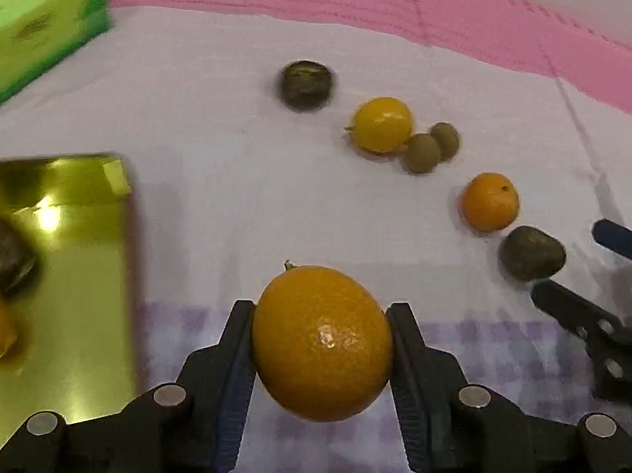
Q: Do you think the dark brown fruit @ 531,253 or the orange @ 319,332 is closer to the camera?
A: The orange is nearer.
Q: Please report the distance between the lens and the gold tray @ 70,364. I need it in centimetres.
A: Approximately 18.1 cm.
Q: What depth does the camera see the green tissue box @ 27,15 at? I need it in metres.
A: About 0.224 m from the camera.
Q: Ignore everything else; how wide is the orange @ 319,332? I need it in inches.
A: Around 1.3 in across.
